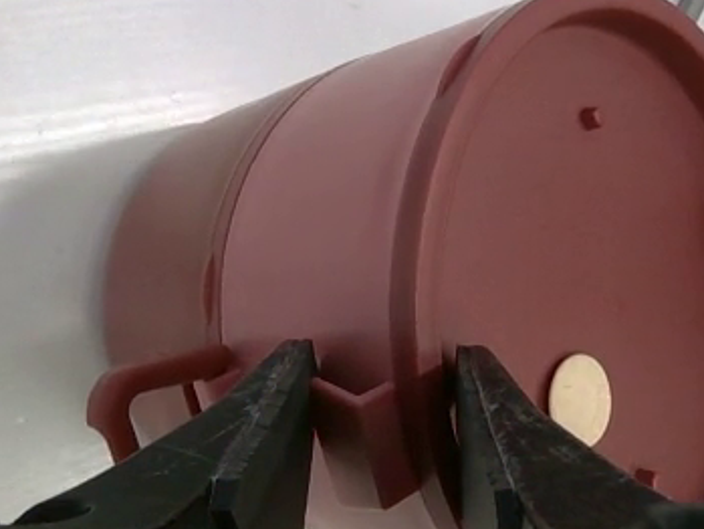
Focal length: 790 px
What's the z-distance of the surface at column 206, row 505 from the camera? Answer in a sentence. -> In this image, the depth of the surface at column 206, row 505 is roughly 7.9cm.
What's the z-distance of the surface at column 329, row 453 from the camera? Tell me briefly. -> The surface at column 329, row 453 sits 13.3cm from the camera.
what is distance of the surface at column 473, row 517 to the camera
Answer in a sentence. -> The surface at column 473, row 517 lies at roughly 9.9cm from the camera.
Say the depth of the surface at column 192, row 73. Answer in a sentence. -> Seen from the camera, the surface at column 192, row 73 lies at a depth of 28.6cm.
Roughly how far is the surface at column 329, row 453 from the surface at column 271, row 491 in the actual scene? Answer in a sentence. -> A straight line from the surface at column 329, row 453 to the surface at column 271, row 491 would be 3.5cm long.
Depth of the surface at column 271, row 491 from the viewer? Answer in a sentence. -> Seen from the camera, the surface at column 271, row 491 lies at a depth of 9.9cm.
